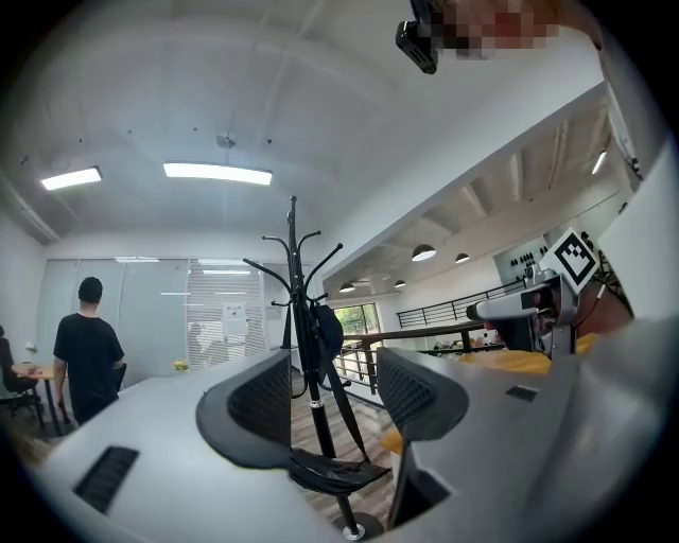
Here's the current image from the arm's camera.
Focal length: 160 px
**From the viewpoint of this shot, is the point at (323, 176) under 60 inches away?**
No

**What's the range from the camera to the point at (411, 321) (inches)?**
Roughly 269 inches

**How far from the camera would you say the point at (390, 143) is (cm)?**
Roughly 177 centimetres

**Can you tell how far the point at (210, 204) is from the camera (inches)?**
Roughly 89 inches

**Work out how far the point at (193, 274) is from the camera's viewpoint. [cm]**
Roughly 188 centimetres

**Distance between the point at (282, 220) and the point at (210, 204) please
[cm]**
Roughly 139 centimetres

